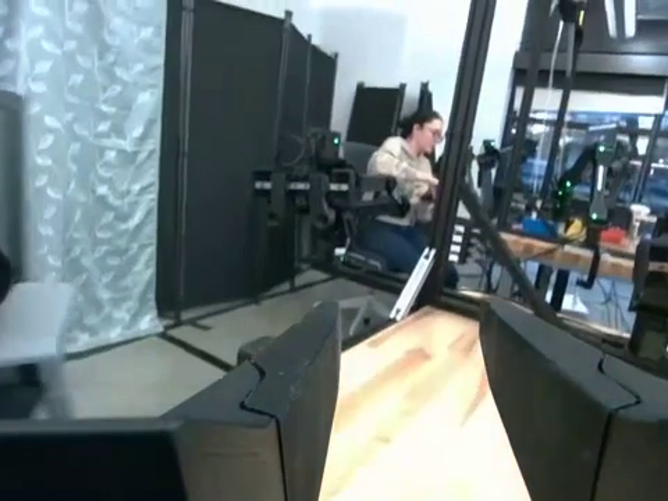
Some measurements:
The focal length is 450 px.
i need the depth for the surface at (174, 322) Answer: 9.2 feet
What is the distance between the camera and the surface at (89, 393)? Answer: 6.5 feet
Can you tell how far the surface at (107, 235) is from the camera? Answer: 8.0 feet
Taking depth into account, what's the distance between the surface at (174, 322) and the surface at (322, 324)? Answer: 9.5 feet
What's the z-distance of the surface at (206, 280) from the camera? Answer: 9.7 feet
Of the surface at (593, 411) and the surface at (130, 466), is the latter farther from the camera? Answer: no
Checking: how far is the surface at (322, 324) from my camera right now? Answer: 0.3 feet
